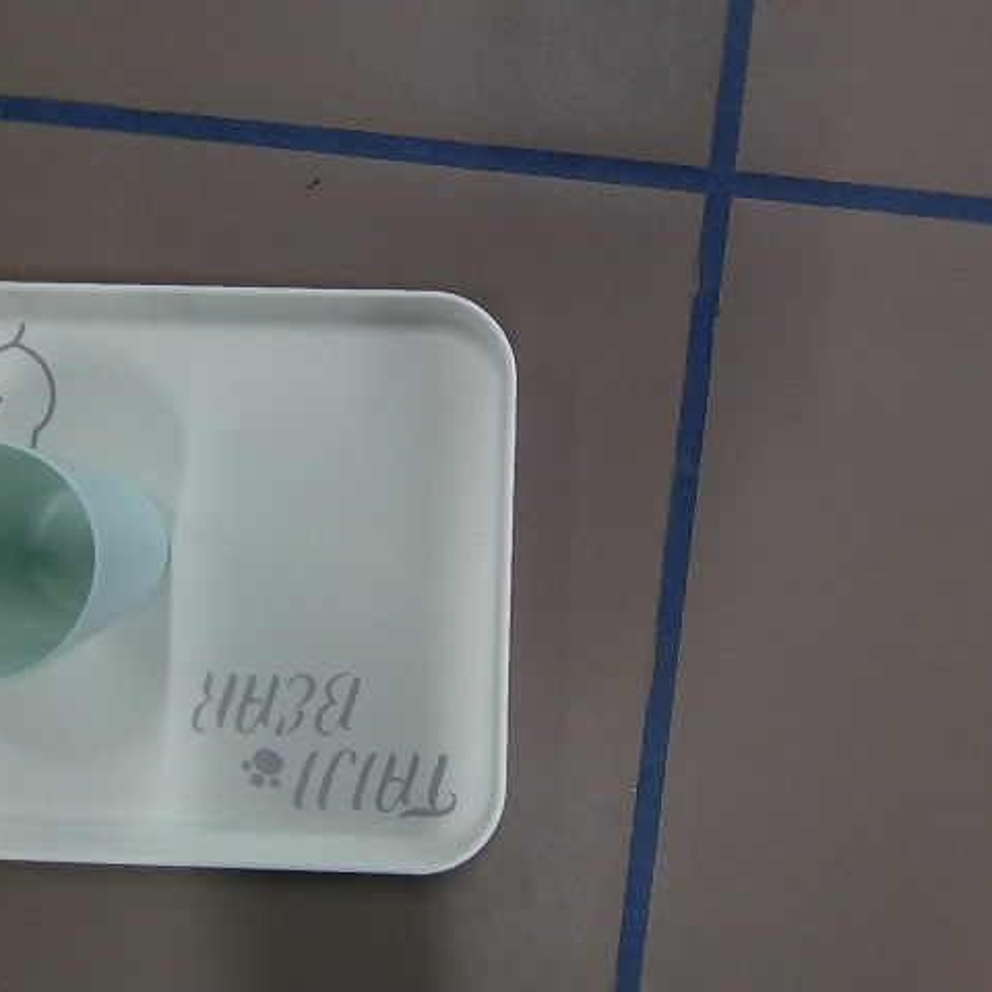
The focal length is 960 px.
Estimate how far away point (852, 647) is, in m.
0.37
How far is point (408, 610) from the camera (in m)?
0.37
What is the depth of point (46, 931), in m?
0.38
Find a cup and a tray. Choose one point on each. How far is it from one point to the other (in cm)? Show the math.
Cup: pixel (5, 552), depth ≈ 36.0 cm
Tray: pixel (298, 711), depth ≈ 37.4 cm
Difference across the image ≈ 12.5 cm
Depth difference = 37.4 − 36.0 = 1.4 cm
Total distance = √(difference across the image² + depth difference²) = √(12.5² + 1.4²) = 12.6 cm
